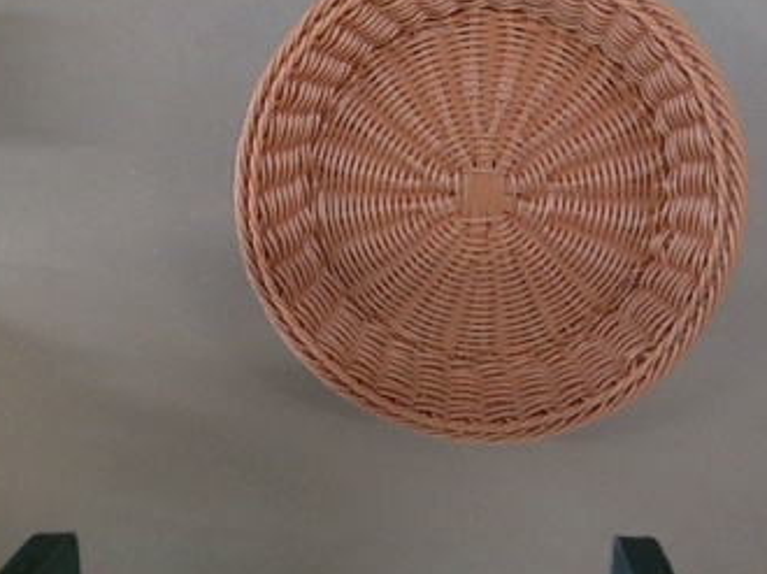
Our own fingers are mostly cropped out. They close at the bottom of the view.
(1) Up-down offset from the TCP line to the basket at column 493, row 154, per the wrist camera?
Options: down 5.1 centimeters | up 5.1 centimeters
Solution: up 5.1 centimeters
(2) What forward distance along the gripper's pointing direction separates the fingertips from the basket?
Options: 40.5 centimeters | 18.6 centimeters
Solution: 40.5 centimeters
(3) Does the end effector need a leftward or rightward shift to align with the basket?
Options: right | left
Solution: right
